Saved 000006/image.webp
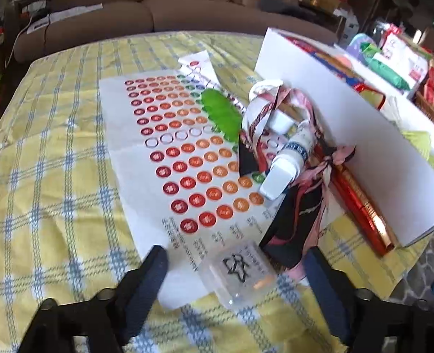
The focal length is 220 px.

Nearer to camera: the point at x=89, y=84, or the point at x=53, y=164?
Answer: the point at x=53, y=164
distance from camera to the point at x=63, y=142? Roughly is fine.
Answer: ~6 inches
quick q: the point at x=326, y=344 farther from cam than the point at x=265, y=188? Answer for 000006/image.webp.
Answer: no
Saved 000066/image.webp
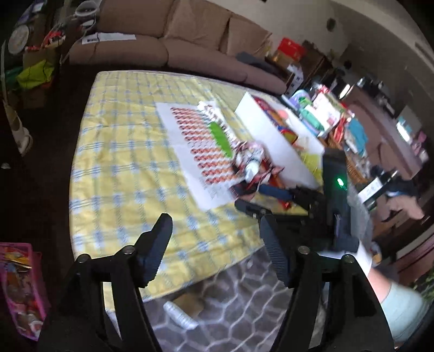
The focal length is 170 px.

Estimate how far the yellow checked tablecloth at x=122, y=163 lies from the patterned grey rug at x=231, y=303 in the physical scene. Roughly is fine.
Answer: ~9 inches
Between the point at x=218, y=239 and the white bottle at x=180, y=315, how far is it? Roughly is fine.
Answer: ~4 inches
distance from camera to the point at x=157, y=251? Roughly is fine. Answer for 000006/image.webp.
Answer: ~4 inches
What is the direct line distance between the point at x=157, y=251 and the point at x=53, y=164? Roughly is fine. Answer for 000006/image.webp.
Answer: ~5 inches
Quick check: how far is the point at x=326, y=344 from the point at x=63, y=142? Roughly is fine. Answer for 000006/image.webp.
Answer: ~10 inches
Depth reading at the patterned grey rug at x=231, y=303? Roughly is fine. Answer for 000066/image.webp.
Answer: ~6 inches
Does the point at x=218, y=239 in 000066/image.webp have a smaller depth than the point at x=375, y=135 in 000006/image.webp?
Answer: no
